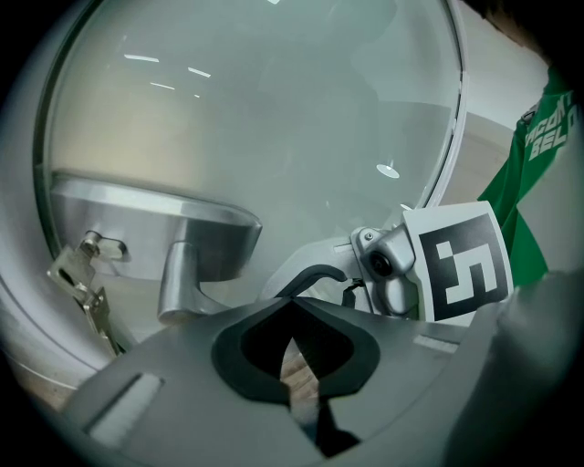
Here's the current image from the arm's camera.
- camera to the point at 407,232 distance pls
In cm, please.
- About 8 centimeters
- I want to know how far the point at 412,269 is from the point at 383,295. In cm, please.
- About 3 centimeters
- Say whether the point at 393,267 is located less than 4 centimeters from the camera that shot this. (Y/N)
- N
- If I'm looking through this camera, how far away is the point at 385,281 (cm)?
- About 9 centimeters
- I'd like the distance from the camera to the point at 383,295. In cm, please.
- About 8 centimeters
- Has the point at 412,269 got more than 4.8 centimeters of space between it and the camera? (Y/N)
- Y
